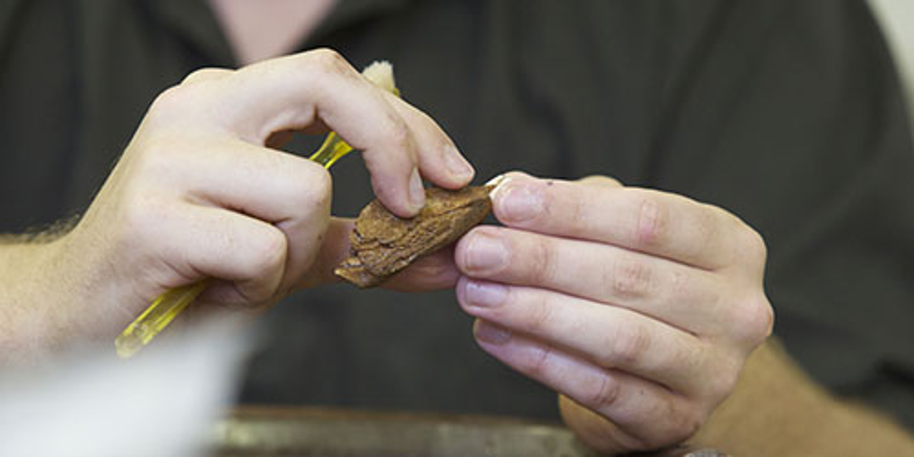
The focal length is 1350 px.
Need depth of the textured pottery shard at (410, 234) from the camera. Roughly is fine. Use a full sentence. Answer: The distance between the lens and the textured pottery shard at (410, 234) is 45 centimetres.
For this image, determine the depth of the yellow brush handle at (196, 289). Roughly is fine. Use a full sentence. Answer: From the viewpoint of this photo, the yellow brush handle at (196, 289) is 46 centimetres away.
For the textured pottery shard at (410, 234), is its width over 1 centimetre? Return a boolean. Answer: True
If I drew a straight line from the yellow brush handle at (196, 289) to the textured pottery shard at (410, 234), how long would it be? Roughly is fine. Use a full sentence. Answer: From the yellow brush handle at (196, 289) to the textured pottery shard at (410, 234) it is 7 centimetres.
